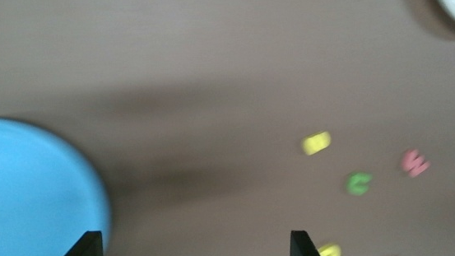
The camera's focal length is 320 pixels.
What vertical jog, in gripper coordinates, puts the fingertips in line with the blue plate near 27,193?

2.1 centimeters down

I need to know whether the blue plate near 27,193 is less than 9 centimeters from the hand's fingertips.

no

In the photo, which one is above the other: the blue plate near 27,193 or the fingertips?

the blue plate near 27,193

